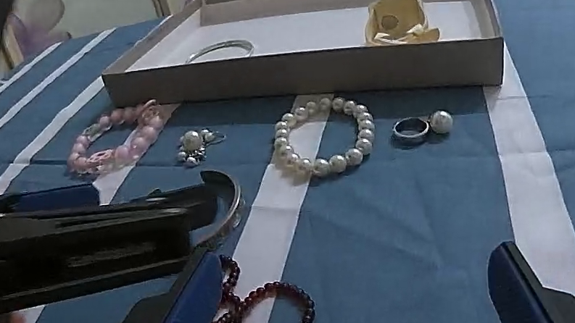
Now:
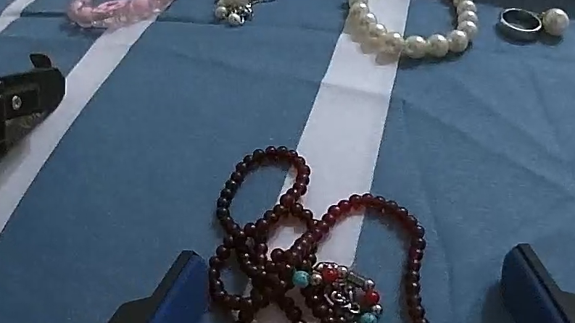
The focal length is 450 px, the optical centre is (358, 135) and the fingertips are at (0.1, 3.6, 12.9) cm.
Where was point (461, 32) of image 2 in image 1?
[357, 149]
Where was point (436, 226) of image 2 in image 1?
[325, 300]
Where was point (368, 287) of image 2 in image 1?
out of view
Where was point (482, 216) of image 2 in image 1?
[360, 290]
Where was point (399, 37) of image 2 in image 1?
[308, 162]
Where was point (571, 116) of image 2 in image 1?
[446, 201]
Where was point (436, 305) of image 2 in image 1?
out of view
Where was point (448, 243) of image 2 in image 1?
[332, 311]
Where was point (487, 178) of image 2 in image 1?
[367, 261]
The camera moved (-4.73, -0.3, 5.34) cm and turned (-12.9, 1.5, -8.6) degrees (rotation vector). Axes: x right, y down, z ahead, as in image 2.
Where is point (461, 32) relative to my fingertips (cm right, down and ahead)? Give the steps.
Match in image 1: (357, 149)
Lens distortion: small
With the camera's turn undone = (357, 149) rotated by (12.9, -1.5, 8.6) degrees = (351, 46)
Disparity in x = 351 - 461 = -110 px
Pixels from centre = 351 - 358 = -7 px
Depth = (focal length · move right - pixels from centre · move ahead) / disparity = (450 · (-4.73) - (-7) · 5.34) / (-110) = (-2128.5 - (-37.38)) / (-110) = -2091.12 / (-110) = 19.0 cm
Right of the camera ≈ 4.5 cm
Down from the camera ≈ -4.5 cm
Offset = (right, down, depth) - fingertips = (4.5, -4.5, 19.0) - (0.1, 3.6, 12.9) = (4.4, -8.1, 6.1) cm
Between the fingers? no
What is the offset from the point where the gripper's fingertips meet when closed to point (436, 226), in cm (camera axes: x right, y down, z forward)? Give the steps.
Match in image 1: (325, 300)
Lens distortion: small
With the camera's turn undone = (325, 300) rotated by (12.9, -1.5, 8.6) degrees = (299, 186)
Disparity in x = 299 - 436 = -137 px
Pixels from centre = 299 - 358 = -59 px
Depth = (focal length · move right - pixels from centre · move ahead) / disparity = (450 · (-4.73) - (-59) · 5.34) / (-137) = (-2128.5 - (-315.06)) / (-137) = -1813.44 / (-137) = 13.2 cm
Right of the camera = (x - centre x) · depth / focal length = (436 - 358) · 13.2 / 450 = 2.3 cm
Down from the camera = (y - centre y) · depth / focal length = (226 - 135) · 13.2 / 450 = 2.7 cm
Offset = (right, down, depth) - fingertips = (2.3, 2.7, 13.2) - (0.1, 3.6, 12.9) = (2.2, -0.9, 0.3) cm
Between the fingers? maybe
